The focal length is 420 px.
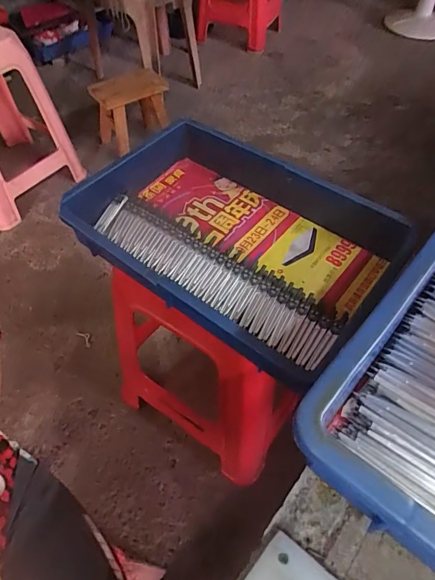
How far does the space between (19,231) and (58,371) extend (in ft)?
1.607

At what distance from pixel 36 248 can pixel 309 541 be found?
45.44 inches

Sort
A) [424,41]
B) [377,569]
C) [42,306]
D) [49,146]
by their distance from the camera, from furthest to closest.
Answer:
[424,41] > [49,146] > [42,306] > [377,569]

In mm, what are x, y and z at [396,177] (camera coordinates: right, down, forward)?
(599, -377, 1396)

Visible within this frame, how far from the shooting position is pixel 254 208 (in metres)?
0.667

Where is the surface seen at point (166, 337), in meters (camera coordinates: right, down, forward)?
(-0.131, 0.121, 1.056)

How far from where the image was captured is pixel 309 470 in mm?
279

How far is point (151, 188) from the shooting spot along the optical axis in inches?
27.40

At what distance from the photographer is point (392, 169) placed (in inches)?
55.43

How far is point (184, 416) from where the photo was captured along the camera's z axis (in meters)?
0.801

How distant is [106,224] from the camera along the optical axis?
2.093 ft

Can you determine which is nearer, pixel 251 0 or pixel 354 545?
pixel 354 545

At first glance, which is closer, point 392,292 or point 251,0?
point 392,292

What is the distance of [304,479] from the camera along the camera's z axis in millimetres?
277

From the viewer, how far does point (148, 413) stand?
3.064 feet

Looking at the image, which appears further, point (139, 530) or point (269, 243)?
point (139, 530)

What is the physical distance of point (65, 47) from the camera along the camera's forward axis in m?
1.781

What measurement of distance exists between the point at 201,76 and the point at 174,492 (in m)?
1.456

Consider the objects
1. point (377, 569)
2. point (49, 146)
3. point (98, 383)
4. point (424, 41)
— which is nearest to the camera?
point (377, 569)

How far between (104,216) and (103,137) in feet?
3.145

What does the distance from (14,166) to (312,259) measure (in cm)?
133.8

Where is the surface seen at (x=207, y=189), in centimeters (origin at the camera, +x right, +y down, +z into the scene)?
(-1.7, -17.0, 70.1)

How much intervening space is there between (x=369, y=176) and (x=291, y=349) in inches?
44.78
